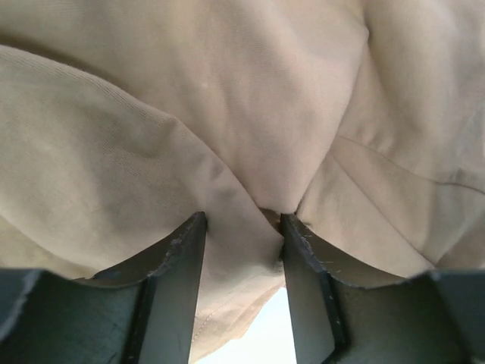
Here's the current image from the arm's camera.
**if the hand moves 1 cm straight ahead, does it still fall short of the cloth at column 250, row 136
(yes/no)**
yes

**Is the cloth at column 250, row 136 left or right of the gripper, and by how much?**
Measured sideways from the fingers, the position of the cloth at column 250, row 136 is 0.5 cm to the right.

